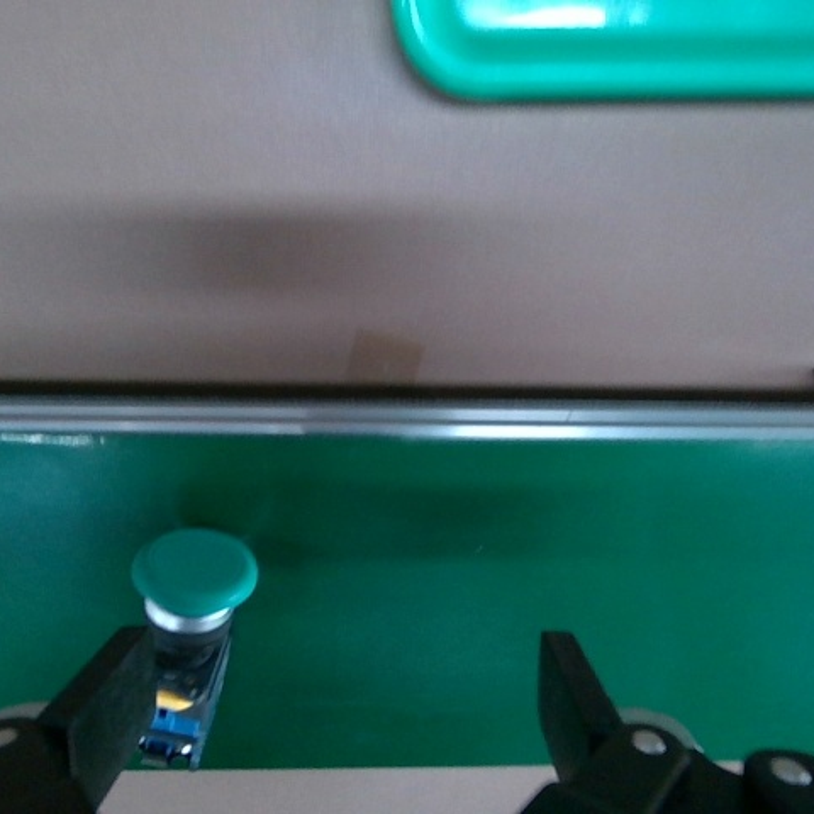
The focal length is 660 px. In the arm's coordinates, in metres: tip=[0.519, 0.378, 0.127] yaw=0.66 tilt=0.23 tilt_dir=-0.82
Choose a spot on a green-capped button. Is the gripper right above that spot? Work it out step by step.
Green-capped button: at (197, 572)
Where the gripper would land: (357, 519)
Offset right in the picture ≈ -0.051 m
Offset up in the picture ≈ -0.007 m
Picture right, in the arm's axes = (cos(yaw), sin(yaw)) = (cos(0.66), sin(0.66)) = (0.790, 0.613)
Picture up, in the arm's axes = (-sin(yaw), cos(yaw)) = (-0.613, 0.790)
Move = offset right × picture right + offset up × picture up = -0.051 × (0.790, 0.613) + (-0.007) × (-0.613, 0.790) = (-0.036, -0.037) m
Goal = tip + move = (0.519, 0.378) + (-0.036, -0.037) = (0.483, 0.341) m
Length of the move = √((-0.036)² + (-0.037)²) = 0.052 m
Lined up (within 0.02 m)? 0.052 ≥ 0.02, so no
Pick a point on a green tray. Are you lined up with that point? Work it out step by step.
Green tray: at (480, 50)
Where the gripper would land: (357, 519)
Offset right in the picture ≈ 0.045 m
Offset up in the picture ≈ 0.151 m
Picture right, in the arm's axes = (cos(yaw), sin(yaw)) = (cos(0.66), sin(0.66)) = (0.790, 0.613)
Picture up, in the arm's axes = (-sin(yaw), cos(yaw)) = (-0.613, 0.790)
Move = offset right × picture right + offset up × picture up = 0.045 × (0.790, 0.613) + 0.151 × (-0.613, 0.790) = (-0.057, 0.147) m
Goal = tip + move = (0.519, 0.378) + (-0.057, 0.147) = (0.462, 0.525) m
Length of the move = √((-0.057)² + 0.147²) = 0.158 m
Lined up (within 0.02 m)? 0.158 ≥ 0.02, so no
